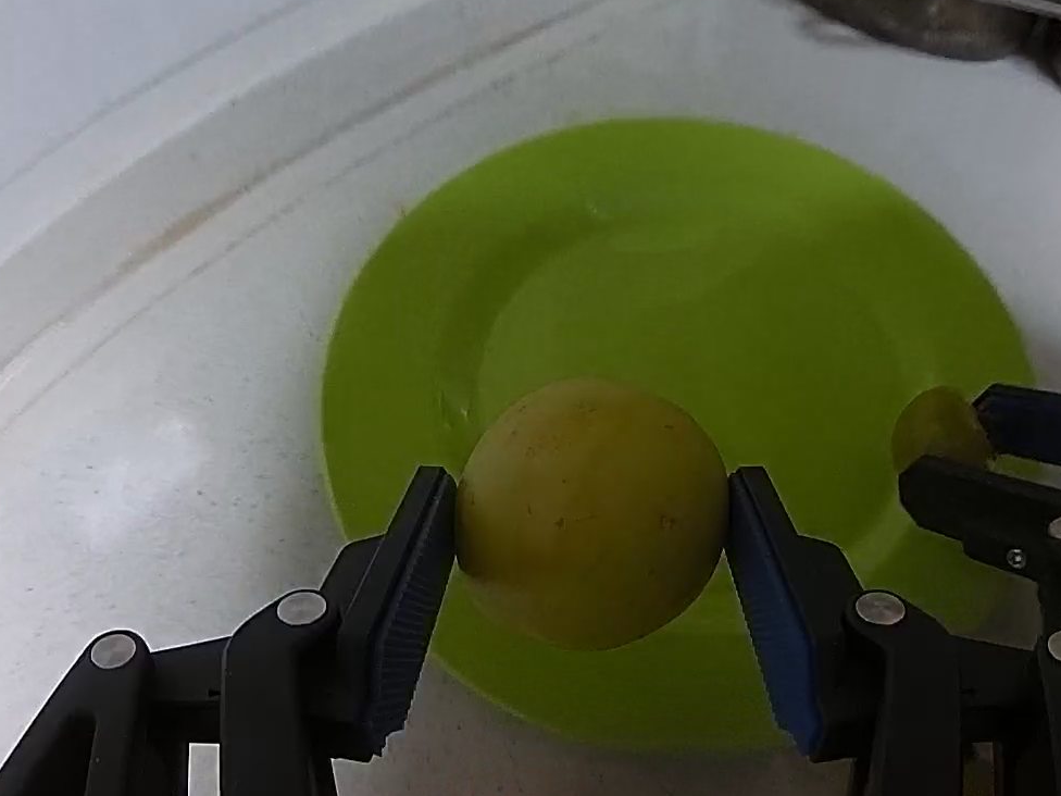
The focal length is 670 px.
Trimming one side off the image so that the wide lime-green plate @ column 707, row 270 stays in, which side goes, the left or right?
Left

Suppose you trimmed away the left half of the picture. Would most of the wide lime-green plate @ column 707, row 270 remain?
Yes

